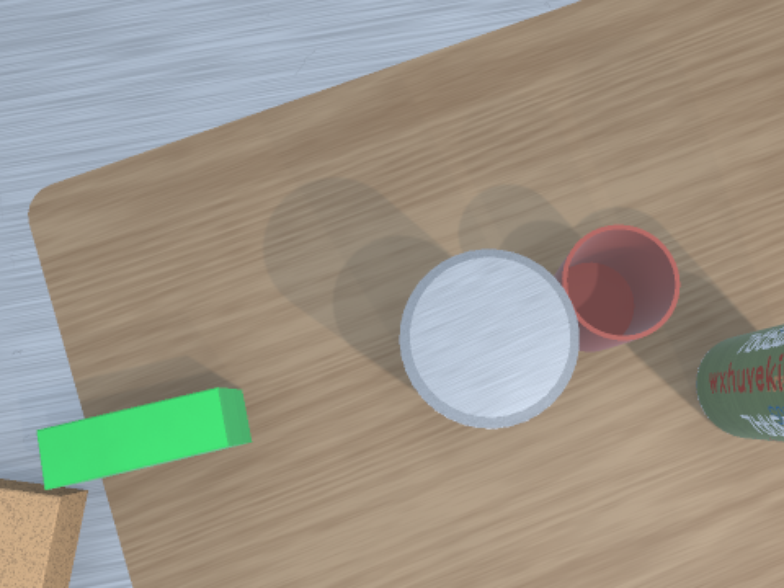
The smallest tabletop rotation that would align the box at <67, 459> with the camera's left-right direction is 13°.
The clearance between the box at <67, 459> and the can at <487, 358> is 9.2 cm.
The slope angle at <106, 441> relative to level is 0°.
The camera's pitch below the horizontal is 80°.
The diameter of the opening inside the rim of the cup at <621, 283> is 4.7 cm.
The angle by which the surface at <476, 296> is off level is 0°.
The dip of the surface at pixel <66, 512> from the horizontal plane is 89°.
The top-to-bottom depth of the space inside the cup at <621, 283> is 6.7 cm.
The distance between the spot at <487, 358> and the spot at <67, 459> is 21.1 cm.
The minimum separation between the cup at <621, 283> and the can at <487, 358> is 0.7 cm.
